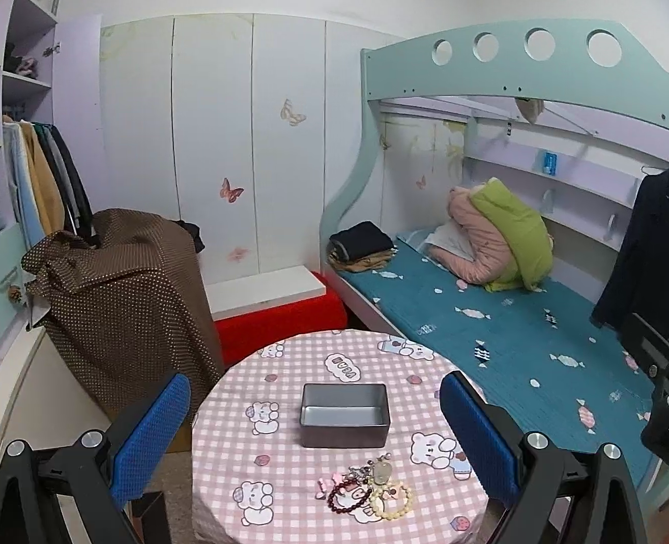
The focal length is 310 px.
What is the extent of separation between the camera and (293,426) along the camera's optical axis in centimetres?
51.6

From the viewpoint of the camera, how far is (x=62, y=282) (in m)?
0.667

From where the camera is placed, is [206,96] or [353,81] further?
[353,81]

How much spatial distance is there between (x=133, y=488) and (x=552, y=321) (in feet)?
5.462

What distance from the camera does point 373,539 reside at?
1.052ft

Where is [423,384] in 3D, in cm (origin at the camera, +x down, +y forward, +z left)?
(23.5, 61.0, -18.9)

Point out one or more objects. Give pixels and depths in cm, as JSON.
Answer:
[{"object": "round table", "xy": [263, 528], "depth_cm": 33.0}, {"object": "grey box", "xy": [345, 432], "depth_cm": 45.6}]

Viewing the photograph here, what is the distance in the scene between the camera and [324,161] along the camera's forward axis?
1673mm

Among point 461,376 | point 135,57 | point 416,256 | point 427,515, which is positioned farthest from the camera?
point 416,256

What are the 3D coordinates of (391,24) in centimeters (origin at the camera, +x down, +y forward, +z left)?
(-154.2, 146.8, -38.1)

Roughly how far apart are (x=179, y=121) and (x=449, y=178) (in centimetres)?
180.8

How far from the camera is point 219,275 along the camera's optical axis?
1655 mm

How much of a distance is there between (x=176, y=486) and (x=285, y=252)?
1.356 metres

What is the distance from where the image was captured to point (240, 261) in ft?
5.538

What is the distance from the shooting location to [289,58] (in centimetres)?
134.3

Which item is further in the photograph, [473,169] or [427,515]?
[473,169]

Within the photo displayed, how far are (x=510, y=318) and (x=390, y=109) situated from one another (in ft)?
4.418

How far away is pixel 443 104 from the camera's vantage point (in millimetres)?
1792
